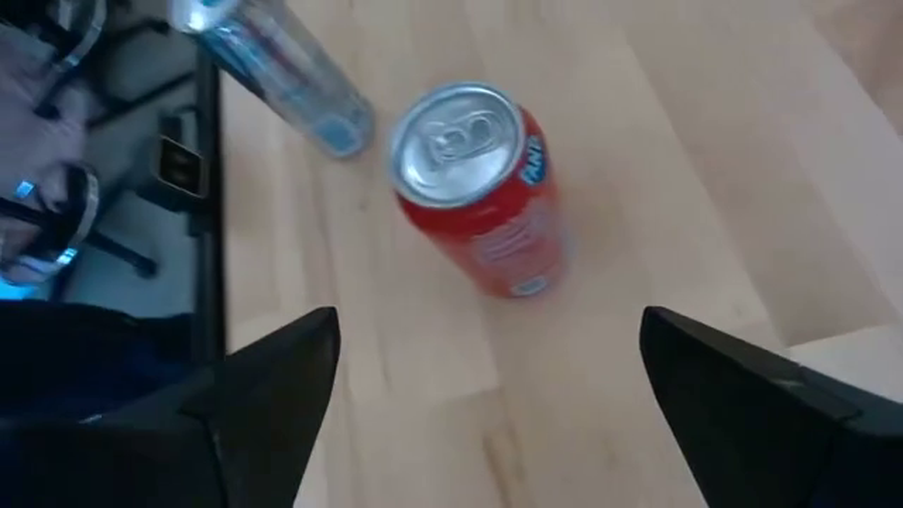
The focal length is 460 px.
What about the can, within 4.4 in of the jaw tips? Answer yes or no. yes
